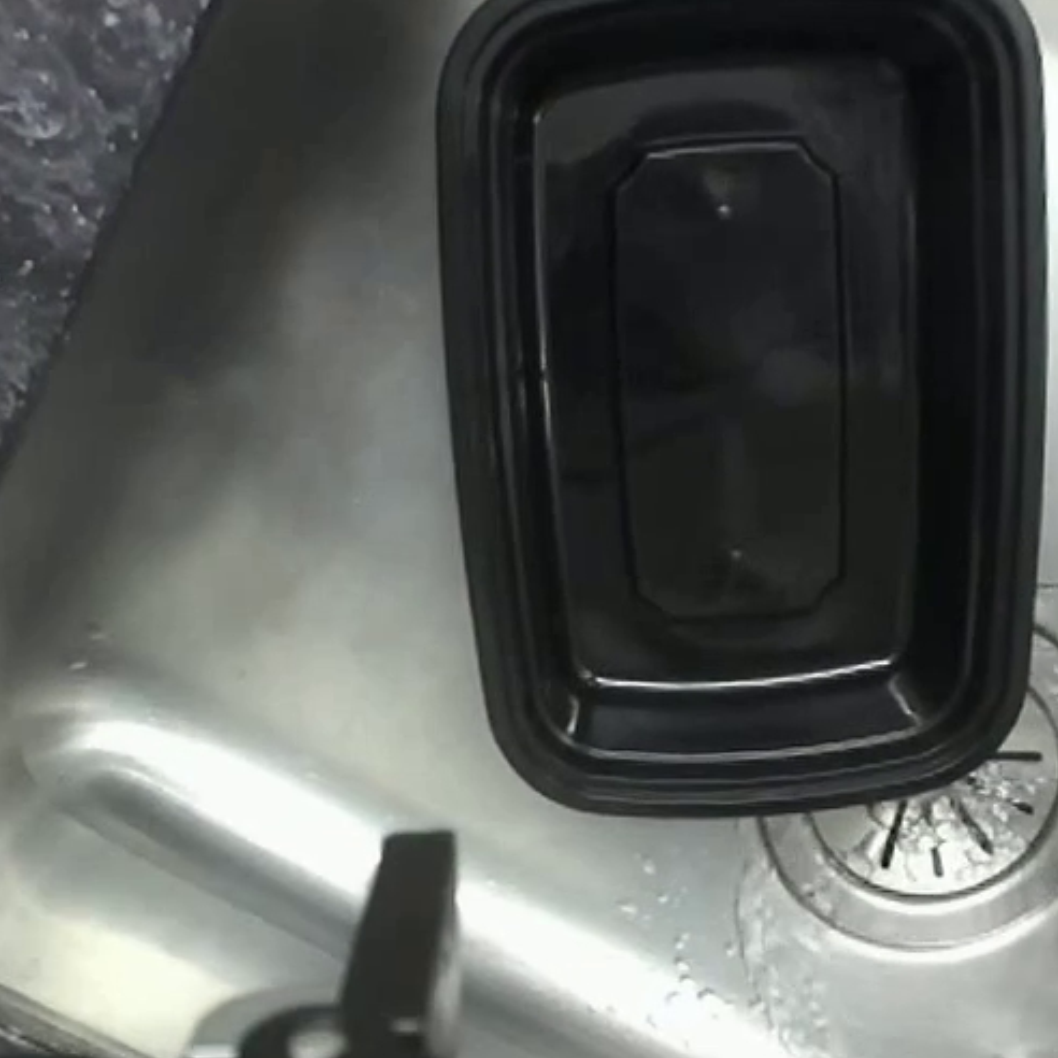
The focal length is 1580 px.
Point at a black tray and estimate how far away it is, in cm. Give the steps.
Pixel: (745, 140)
Endpoints: (449, 384), (1040, 370)
Size in pixels = √((1040 − 449)² + (384 − 370)²) = 591 px
True size ≈ 15.2 cm
Depth = focal length × true size ÷ size in pixels = 1580 × 15.2 ÷ 591 = 40.6 cm
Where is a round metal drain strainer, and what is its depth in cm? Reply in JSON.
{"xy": [936, 867], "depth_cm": 50.8}
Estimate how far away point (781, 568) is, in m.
0.469
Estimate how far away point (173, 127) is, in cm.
40.0
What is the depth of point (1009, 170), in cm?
39.7
